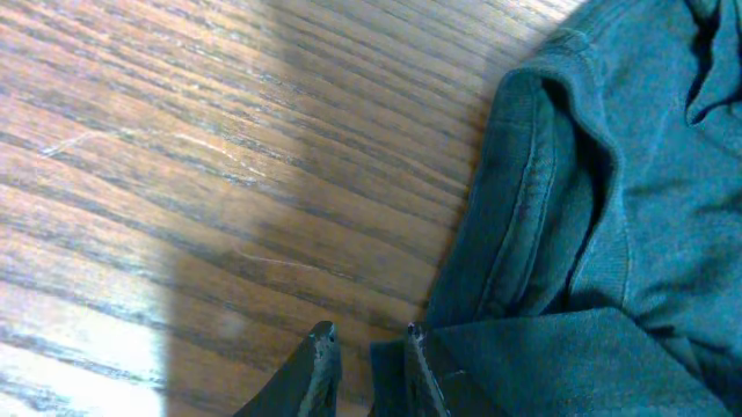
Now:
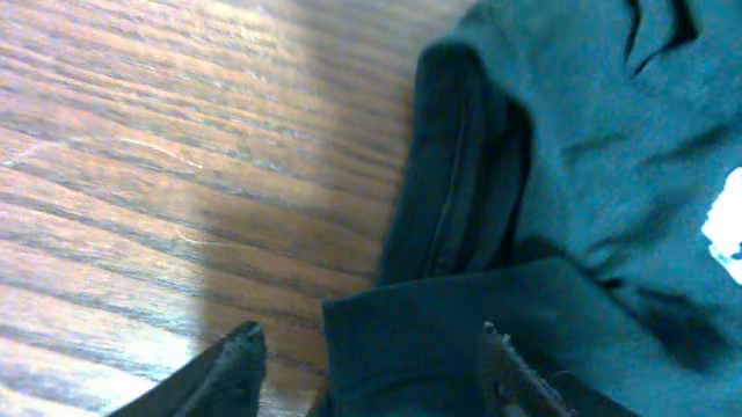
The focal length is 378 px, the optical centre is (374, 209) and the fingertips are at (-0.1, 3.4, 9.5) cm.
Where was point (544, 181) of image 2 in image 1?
[614, 224]
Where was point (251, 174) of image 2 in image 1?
[316, 187]
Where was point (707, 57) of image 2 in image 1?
out of view
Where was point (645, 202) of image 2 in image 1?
[700, 250]
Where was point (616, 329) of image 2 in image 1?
[679, 386]
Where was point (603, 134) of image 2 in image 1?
[663, 179]
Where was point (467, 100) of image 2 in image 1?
[539, 131]
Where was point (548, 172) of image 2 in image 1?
[619, 215]
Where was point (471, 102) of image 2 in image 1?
[542, 134]
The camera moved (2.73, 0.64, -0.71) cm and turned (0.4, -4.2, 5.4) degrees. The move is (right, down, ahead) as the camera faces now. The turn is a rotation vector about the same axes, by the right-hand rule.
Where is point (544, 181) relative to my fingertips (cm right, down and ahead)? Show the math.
Same point in image 1: (614, 224)
Lens distortion: small
With the camera's turn undone = (614, 224) rotated by (-0.4, 4.2, -5.4) degrees = (655, 202)
Disparity in x = 655 - 544 = 111 px
Pixels from centre = 655 - 374 = 281 px
Depth = (focal length * move right - pixels from centre * move ahead) / disparity = (378 * 2.73 - 281 * (-0.71)) / 111 = (1031.94 - (-199.51)) / 111 = 1231.45 / 111 = 11.1 cm
Right of the camera = (x - centre x) * depth / focal length = (544 - 374) * 11.1 / 378 = 5.0 cm
Down from the camera = (y - centre y) * depth / focal length = (181 - 209) * 11.1 / 378 = -0.8 cm
From the fingertips = (right, down, depth) - fingertips = (5.0, -0.8, 11.1) - (-0.1, 3.4, 9.5) = (5.1, -4.2, 1.6) cm
Between the fingers? no
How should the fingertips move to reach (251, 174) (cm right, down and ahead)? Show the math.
Same point in image 1: (316, 187)
Lens distortion: small
With the camera's turn undone = (316, 187) rotated by (-0.4, 4.2, -5.4) degrees = (342, 194)
Disparity in x = 342 - 251 = 91 px
Pixels from centre = 342 - 374 = -32 px
Depth = (focal length * move right - pixels from centre * move ahead) / disparity = (378 * 2.73 - (-32) * (-0.71)) / 91 = (1031.94 - 22.72) / 91 = 1009.22 / 91 = 11.1 cm
Right of the camera = (x - centre x) * depth / focal length = (251 - 374) * 11.1 / 378 = -3.6 cm
Down from the camera = (y - centre y) * depth / focal length = (174 - 209) * 11.1 / 378 = -1.0 cm
From the fingertips = (right, down, depth) - fingertips = (-3.6, -1.0, 11.1) - (-0.1, 3.4, 9.5) = (-3.5, -4.4, 1.6) cm
Between the fingers? no
